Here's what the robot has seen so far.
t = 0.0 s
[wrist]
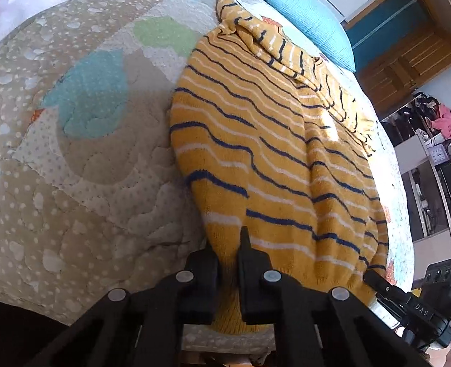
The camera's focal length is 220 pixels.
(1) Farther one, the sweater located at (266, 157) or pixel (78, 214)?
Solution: sweater located at (266, 157)
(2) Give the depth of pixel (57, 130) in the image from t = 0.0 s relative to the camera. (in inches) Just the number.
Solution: 3.8
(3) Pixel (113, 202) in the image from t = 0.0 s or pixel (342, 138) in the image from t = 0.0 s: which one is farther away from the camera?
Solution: pixel (342, 138) in the image from t = 0.0 s
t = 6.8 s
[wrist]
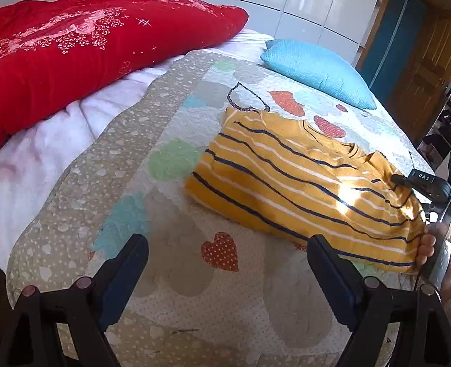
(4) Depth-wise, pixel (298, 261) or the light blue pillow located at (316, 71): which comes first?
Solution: pixel (298, 261)
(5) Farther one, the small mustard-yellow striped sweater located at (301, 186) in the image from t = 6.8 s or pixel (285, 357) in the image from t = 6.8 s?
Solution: small mustard-yellow striped sweater located at (301, 186) in the image from t = 6.8 s
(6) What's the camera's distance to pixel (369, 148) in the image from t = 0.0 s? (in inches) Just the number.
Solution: 15.2
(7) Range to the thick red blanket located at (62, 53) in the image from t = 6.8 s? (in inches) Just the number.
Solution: 10.1
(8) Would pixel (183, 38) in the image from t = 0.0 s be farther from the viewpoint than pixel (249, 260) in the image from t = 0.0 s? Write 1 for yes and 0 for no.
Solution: 1
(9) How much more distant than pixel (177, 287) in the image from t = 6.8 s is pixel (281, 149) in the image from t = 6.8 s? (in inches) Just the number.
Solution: 4.5
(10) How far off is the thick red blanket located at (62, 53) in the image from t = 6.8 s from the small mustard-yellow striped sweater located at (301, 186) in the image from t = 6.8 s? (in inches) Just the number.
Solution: 17.8
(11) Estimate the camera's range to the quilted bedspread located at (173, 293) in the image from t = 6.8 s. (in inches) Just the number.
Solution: 7.1
